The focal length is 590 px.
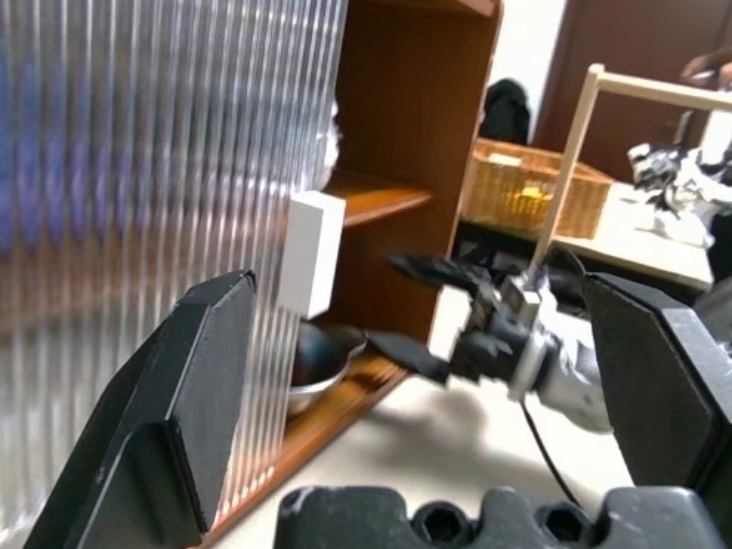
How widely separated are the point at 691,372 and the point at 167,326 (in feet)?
0.240

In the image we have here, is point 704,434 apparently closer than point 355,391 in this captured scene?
Yes

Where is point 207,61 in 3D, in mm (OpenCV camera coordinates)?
(-59, -79, 216)

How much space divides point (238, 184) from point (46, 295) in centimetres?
9.0

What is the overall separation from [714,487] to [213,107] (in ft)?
0.667

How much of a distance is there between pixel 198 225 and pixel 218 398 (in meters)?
0.155

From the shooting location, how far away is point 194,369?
78 millimetres

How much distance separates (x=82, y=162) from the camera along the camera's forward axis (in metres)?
0.182

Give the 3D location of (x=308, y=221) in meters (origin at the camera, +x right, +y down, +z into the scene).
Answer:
(-0.027, -0.025, 0.276)

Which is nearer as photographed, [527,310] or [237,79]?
[237,79]

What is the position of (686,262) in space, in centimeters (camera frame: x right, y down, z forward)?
(65.7, -2.4, 117.2)

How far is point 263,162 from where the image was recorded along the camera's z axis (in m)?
0.256

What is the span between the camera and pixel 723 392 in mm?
73

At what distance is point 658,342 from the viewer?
85 mm

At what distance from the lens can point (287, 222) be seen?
282mm

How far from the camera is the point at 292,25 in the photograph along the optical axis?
0.250 metres

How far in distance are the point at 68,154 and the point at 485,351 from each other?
296 millimetres

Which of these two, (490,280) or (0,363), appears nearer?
(0,363)

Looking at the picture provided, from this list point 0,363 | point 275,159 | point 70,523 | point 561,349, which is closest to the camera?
point 70,523

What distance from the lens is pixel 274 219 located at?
27.3 cm

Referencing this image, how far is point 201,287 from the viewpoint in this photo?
0.328 feet

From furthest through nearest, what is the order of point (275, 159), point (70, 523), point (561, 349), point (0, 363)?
point (561, 349) > point (275, 159) > point (0, 363) > point (70, 523)

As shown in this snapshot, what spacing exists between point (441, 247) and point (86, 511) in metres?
0.453
